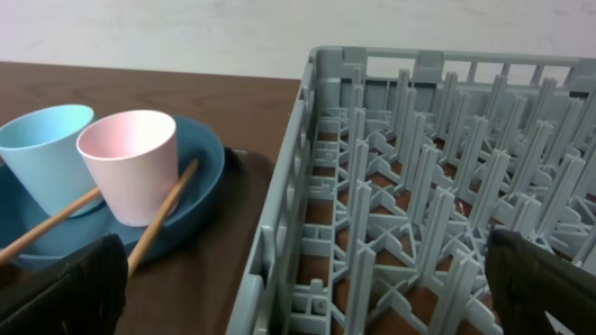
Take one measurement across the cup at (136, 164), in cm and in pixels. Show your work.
Physical size ≈ 6.8 cm
Edge pixels: (98, 185), (175, 144)
Apparent size = √((175 − 98)² + (185 − 144)²) = 87 px
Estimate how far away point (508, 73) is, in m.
0.473
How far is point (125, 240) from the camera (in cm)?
31.2
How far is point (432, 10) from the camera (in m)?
0.543
